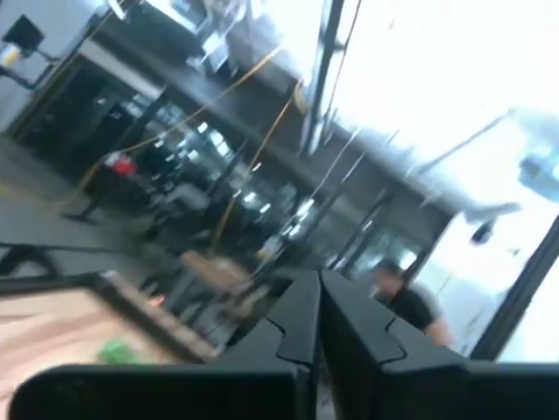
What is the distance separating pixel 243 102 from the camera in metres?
4.828

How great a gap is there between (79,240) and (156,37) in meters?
2.755

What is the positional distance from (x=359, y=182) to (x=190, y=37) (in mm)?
2851

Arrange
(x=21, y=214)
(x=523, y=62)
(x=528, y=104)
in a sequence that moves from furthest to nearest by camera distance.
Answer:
(x=21, y=214) > (x=528, y=104) > (x=523, y=62)

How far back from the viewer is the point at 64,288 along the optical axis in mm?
689

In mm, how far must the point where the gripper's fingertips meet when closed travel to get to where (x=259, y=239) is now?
4485

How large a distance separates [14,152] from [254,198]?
303.2cm

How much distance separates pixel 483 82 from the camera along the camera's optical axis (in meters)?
2.746

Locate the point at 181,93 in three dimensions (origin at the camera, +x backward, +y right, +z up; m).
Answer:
(-4.831, -1.250, 1.474)

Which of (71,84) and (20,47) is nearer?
(20,47)

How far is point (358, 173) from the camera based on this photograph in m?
4.636

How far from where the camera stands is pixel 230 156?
4.726 meters

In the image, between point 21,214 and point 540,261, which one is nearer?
point 540,261

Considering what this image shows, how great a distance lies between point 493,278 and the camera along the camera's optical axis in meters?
4.196

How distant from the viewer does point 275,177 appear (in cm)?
467.4

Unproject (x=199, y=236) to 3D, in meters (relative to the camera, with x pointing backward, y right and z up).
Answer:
(-4.585, -0.962, -0.317)

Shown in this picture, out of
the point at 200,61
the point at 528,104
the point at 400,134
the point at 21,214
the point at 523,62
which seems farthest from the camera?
the point at 200,61

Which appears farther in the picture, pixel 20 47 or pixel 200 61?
pixel 200 61

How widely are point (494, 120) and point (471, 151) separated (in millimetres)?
541

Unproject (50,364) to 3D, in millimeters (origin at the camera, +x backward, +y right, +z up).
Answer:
(-478, -290, -196)

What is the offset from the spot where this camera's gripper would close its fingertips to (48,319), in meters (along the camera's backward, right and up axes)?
(-0.458, -0.359, -0.143)

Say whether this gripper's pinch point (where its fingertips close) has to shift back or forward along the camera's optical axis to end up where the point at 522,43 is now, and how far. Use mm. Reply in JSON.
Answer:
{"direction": "forward", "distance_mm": 2185}

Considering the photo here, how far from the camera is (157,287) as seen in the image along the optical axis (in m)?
2.658

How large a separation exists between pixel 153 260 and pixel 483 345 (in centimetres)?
435.2

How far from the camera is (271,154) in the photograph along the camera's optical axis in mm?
4721

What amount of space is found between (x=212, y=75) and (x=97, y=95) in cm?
148.2

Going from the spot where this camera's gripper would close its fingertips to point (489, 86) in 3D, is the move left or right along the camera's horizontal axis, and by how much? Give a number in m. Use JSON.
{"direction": "right", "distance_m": 1.537}
